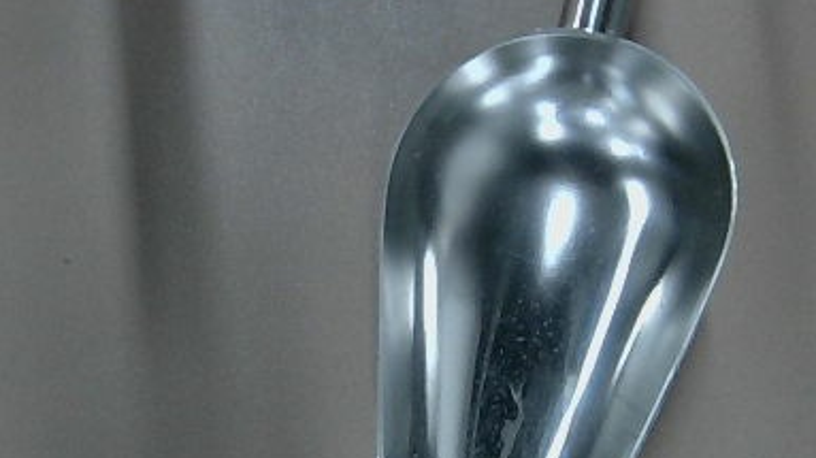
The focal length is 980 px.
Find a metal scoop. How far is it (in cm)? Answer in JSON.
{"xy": [563, 184], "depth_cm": 28.8}
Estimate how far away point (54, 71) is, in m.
0.33
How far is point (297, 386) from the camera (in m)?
0.32
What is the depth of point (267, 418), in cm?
31.9
